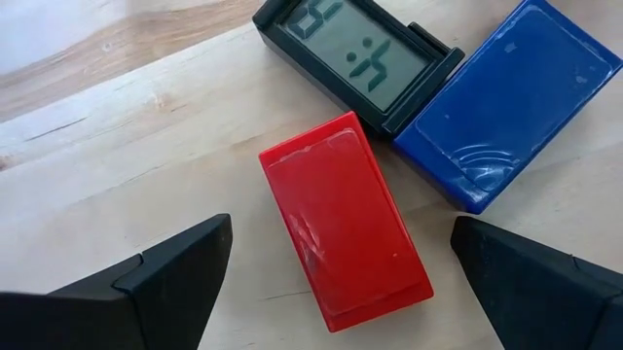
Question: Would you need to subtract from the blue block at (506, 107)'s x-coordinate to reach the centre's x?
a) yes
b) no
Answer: a

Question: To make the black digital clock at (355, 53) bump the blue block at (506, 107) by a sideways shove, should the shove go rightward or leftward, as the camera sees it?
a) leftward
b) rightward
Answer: b

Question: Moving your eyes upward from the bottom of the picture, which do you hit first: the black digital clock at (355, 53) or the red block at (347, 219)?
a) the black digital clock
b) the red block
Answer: b

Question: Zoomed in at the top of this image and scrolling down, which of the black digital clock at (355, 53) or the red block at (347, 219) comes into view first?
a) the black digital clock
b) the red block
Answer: a

